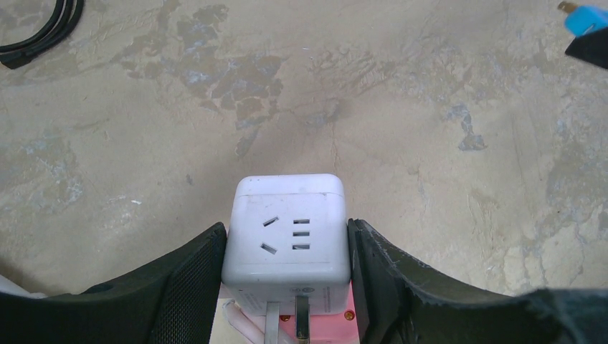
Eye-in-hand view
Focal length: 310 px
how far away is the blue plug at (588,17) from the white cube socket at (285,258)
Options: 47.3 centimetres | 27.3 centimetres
27.3 centimetres
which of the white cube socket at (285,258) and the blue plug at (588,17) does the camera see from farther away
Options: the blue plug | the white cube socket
the blue plug
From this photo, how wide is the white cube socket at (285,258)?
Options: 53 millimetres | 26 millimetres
53 millimetres
